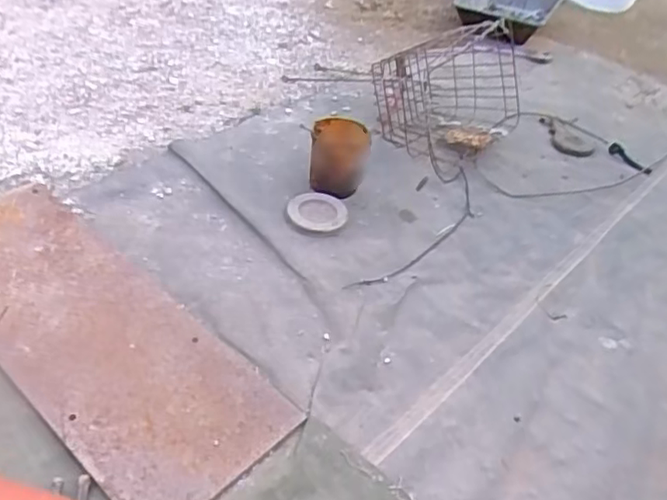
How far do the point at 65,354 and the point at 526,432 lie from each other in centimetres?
67.6

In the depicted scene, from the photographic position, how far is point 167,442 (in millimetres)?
827

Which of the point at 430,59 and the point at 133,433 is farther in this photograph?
the point at 430,59

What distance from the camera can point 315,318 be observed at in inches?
40.09

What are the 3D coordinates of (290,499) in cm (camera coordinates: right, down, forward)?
(-5.5, 31.6, 78.4)

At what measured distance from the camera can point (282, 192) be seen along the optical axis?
124.1 centimetres

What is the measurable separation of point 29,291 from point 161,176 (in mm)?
390

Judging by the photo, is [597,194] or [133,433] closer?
[133,433]

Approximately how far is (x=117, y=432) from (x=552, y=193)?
0.968 meters

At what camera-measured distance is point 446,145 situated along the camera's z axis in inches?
54.99

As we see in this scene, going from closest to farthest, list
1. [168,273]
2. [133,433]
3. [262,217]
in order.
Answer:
[133,433]
[168,273]
[262,217]

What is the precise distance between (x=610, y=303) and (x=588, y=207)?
26.3cm

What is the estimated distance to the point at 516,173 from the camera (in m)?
1.359

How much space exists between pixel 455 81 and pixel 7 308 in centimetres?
101.7

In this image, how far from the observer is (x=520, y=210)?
1265 mm

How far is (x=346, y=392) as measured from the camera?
3.013ft

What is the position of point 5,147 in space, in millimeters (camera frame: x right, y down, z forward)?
(-714, -222, 1348)

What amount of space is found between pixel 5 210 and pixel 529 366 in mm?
963

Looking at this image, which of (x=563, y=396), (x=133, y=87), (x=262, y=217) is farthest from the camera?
(x=133, y=87)

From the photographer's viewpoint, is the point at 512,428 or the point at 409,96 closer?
the point at 512,428

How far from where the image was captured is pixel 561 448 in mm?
868

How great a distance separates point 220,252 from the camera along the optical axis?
1.121 m

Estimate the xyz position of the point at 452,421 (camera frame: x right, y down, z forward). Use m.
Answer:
(0.172, 0.249, 0.896)
